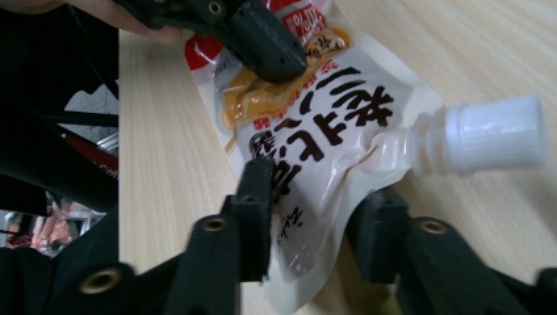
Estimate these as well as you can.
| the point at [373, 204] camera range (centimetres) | 7.1 |
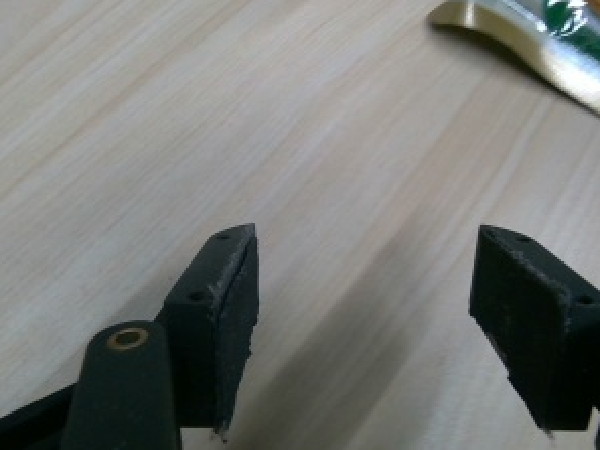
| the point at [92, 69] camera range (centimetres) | 14.3 |
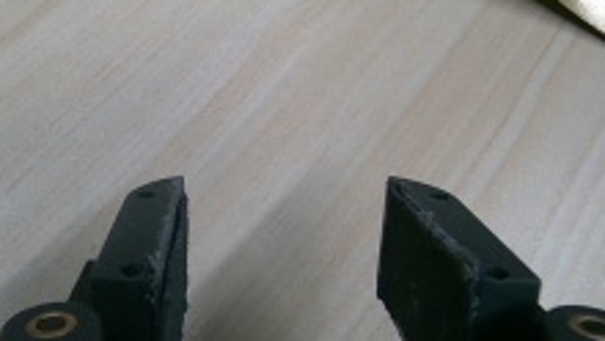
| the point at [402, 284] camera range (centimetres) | 9.5 |
